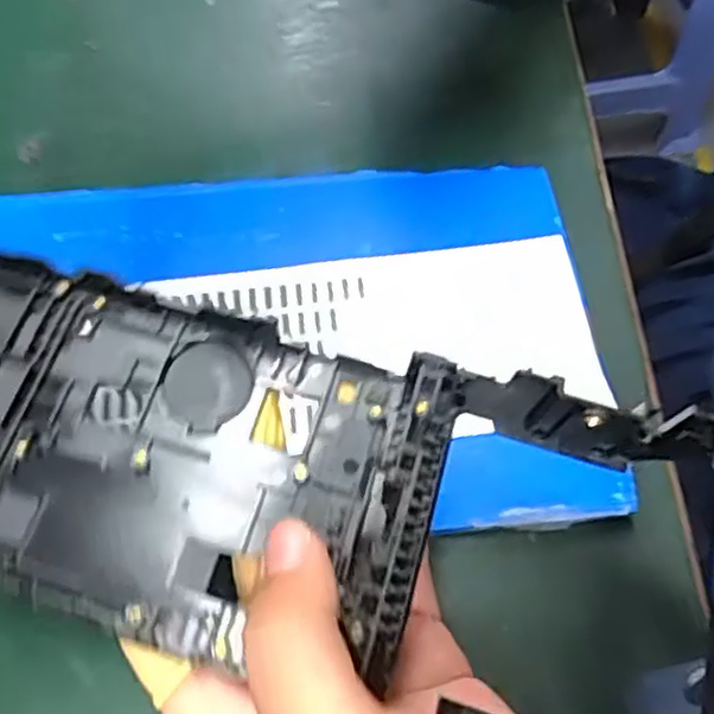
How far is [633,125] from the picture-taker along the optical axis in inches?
42.60

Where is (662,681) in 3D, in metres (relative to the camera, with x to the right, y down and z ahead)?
(0.065, 0.068, 0.179)

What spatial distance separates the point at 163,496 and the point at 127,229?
12.2 cm

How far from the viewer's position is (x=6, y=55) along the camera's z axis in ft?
1.027

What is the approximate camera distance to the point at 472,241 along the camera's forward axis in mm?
271

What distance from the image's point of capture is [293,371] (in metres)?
0.199

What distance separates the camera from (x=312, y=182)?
11.30 inches

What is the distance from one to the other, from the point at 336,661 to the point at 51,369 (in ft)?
0.326

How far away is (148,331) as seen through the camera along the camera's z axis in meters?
0.200

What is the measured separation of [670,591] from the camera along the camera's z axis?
0.231 metres

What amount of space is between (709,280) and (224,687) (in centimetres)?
28.3

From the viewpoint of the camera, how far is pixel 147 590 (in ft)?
0.585

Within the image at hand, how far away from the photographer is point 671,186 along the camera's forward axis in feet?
1.462

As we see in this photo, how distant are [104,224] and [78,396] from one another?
0.102 metres

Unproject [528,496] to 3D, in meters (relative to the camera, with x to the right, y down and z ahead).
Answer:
(0.049, 0.039, 0.233)

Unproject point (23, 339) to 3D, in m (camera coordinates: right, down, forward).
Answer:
(-0.082, -0.005, 0.196)
